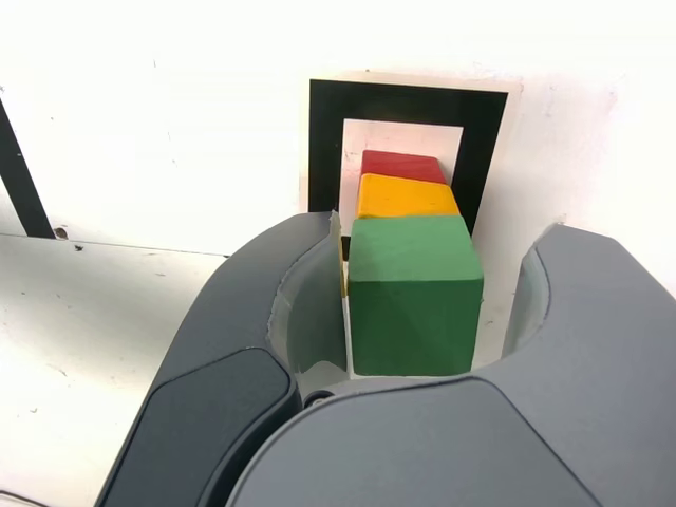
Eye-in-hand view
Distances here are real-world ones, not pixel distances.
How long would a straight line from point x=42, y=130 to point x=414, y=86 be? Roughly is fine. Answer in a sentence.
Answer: Measured in 3D, the distance from point x=42, y=130 to point x=414, y=86 is 21 cm.
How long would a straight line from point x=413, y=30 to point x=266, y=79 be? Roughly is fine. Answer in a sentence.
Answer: Measured in 3D, the distance from point x=413, y=30 to point x=266, y=79 is 7 cm.
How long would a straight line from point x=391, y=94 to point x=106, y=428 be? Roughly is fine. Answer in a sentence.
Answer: Measured in 3D, the distance from point x=391, y=94 to point x=106, y=428 is 39 cm.
